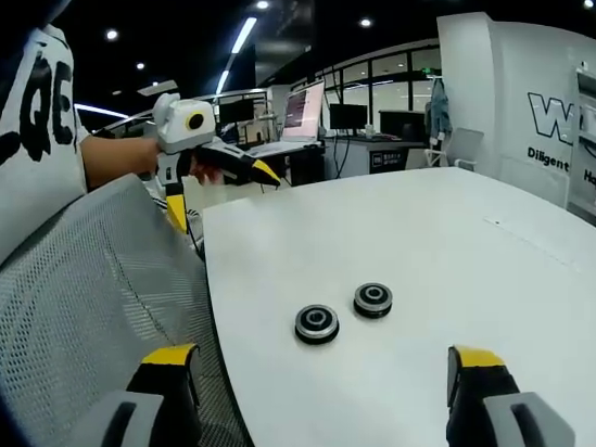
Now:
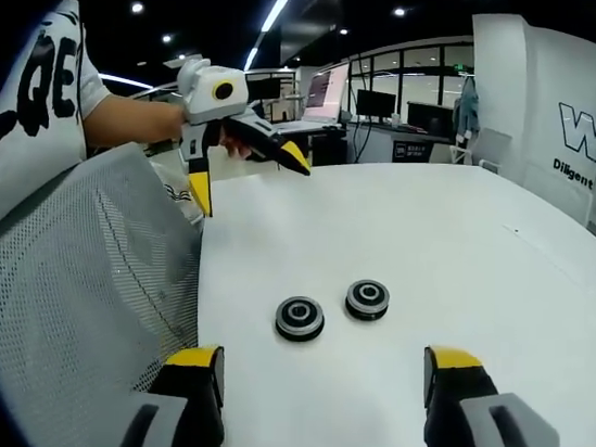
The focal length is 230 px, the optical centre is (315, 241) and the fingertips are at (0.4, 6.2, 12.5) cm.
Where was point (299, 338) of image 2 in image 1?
[318, 341]
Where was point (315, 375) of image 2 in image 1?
[334, 376]
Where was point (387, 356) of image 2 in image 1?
[399, 347]
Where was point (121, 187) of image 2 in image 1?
[126, 217]
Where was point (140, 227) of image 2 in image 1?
[148, 256]
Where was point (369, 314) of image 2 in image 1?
[376, 311]
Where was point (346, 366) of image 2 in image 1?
[365, 359]
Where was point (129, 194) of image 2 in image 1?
[134, 224]
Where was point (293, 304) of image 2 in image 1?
[310, 311]
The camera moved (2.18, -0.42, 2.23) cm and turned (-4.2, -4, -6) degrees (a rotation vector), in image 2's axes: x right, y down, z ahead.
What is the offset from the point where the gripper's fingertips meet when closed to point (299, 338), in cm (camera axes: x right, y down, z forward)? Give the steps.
Match in image 1: (318, 341)
Lens distortion: small
Without the rotation = (318, 341) rotated by (4.2, 4, 6) degrees = (324, 322)
Disparity in x = 324 − 299 = 25 px
Pixels from centre = 324 − 315 = 9 px
Depth = (focal length × move right − pixels from centre × move ahead) ÷ disparity = (230 × 2.18 − 9 × 2.23) ÷ 25 = (501.4 − 20.07) ÷ 25 = 481.33 ÷ 25 = 19.3 cm
Right of the camera ≈ -1.4 cm
Down from the camera ≈ 8.7 cm
From the fingertips = (right, down, depth) − fingertips = (-1.4, 8.7, 19.3) − (0.4, 6.2, 12.5) = (-1.8, 2.5, 6.8) cm
Would the fingertips close on that exact spot? no
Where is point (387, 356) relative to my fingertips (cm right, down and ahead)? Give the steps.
Match in image 1: (399, 347)
Lens distortion: significant, but it mostly cancels in the depth
Without the rotation = (399, 347) rotated by (4.2, 4, 6) degrees = (404, 339)
Disparity in x = 404 − 387 = 17 px
Pixels from centre = 404 − 315 = 89 px
Depth = (focal length × move right − pixels from centre × move ahead) ÷ disparity = (230 × 2.18 − 89 × 2.23) ÷ 17 = (501.4 − 198.47) ÷ 17 = 302.93 ÷ 17 = 17.8 cm
Right of the camera ≈ 6.3 cm
Down from the camera ≈ 10.2 cm
From the fingertips = (right, down, depth) − fingertips = (6.3, 10.2, 17.8) − (0.4, 6.2, 12.5) = (5.9, 4.0, 5.3) cm
Would the fingertips close on that exact spot? no
